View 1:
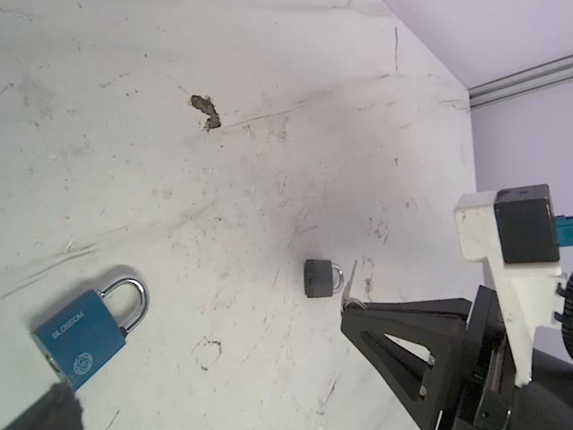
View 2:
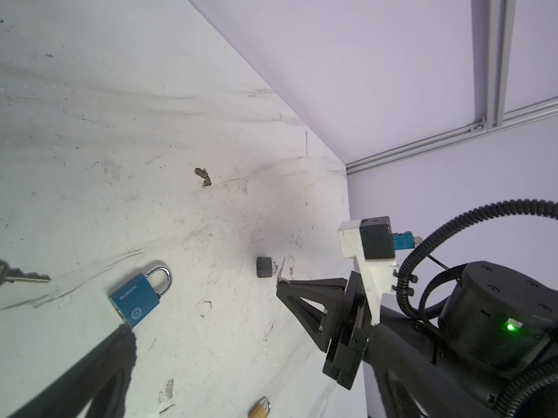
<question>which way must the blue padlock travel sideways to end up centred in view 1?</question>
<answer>right</answer>
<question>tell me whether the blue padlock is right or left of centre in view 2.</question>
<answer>left</answer>
